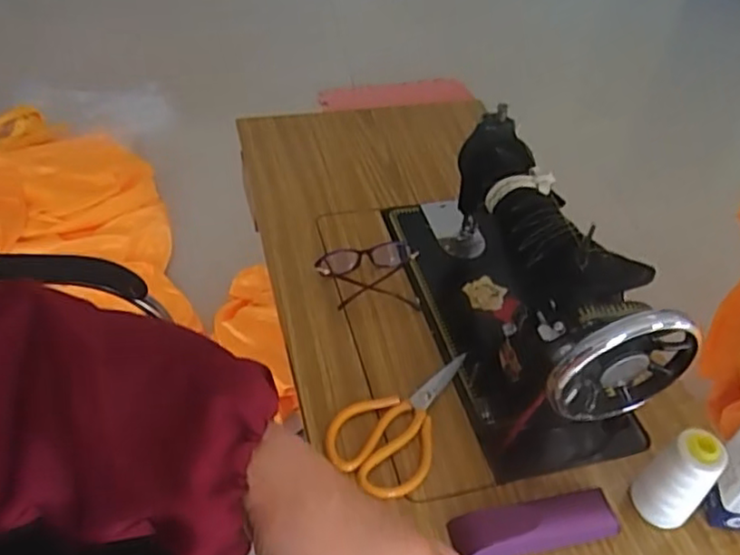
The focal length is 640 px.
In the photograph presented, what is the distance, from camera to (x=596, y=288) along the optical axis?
1.805ft

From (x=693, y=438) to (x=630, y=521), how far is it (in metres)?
0.121

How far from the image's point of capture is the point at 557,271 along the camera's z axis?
578 mm

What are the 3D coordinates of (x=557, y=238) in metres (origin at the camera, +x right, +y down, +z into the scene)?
(0.173, -0.036, 0.594)

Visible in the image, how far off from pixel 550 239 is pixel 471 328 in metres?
0.281

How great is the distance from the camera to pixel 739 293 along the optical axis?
1171 mm

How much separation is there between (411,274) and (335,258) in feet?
0.313

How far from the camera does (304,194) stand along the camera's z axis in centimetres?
88.1

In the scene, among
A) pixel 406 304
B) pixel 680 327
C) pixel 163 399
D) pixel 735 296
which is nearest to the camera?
pixel 163 399

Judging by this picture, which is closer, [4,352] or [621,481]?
[4,352]

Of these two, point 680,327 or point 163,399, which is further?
point 680,327

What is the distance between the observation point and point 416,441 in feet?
2.119

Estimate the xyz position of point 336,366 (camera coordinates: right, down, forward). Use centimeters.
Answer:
(-3.6, 9.7, 69.9)

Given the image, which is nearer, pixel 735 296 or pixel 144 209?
pixel 735 296

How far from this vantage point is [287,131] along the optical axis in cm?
98.8

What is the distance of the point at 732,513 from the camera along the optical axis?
58.3 centimetres

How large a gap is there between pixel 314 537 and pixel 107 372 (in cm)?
11.0

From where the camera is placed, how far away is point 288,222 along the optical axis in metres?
0.854

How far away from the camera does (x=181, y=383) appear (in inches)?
10.47

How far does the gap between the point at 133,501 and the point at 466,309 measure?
64.1 centimetres

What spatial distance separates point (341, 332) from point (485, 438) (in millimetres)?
198

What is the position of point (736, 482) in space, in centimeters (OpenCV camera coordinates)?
(32.3, 18.1, 56.4)

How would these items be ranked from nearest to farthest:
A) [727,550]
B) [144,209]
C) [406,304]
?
[727,550]
[406,304]
[144,209]
